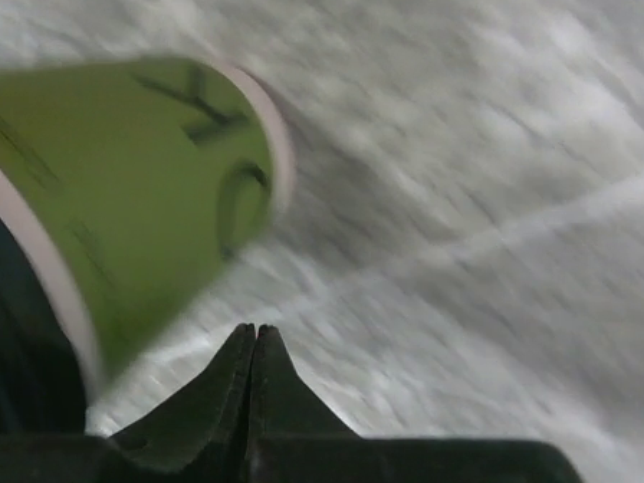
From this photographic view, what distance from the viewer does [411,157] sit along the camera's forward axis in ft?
0.519

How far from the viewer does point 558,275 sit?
0.154m

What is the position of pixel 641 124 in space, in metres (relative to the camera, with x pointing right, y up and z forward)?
(0.071, 0.026, 0.132)

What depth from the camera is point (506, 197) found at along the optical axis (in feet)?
0.496

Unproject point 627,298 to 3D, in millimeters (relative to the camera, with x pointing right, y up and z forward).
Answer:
(77, -15, 148)

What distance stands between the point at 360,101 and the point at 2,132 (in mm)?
95

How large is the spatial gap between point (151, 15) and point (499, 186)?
4.61 inches

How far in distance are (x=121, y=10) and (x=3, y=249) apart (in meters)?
0.127

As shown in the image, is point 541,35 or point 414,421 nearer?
point 541,35

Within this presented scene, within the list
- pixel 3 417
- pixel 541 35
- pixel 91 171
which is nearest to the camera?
pixel 3 417

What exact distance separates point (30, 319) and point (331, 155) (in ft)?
0.345

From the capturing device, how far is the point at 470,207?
15.6 centimetres

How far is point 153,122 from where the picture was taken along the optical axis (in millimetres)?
120

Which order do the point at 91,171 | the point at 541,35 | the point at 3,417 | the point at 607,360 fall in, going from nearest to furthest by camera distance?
1. the point at 3,417
2. the point at 91,171
3. the point at 541,35
4. the point at 607,360

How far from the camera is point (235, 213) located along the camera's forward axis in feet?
0.456

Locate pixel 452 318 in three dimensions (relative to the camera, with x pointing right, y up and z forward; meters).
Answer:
(0.039, -0.023, 0.173)

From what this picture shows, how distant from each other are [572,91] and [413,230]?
5.5 centimetres

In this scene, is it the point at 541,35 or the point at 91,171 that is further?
the point at 541,35

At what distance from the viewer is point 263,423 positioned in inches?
3.21

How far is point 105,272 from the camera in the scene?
3.76 inches

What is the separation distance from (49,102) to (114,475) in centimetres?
8.9

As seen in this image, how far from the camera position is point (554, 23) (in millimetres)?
131
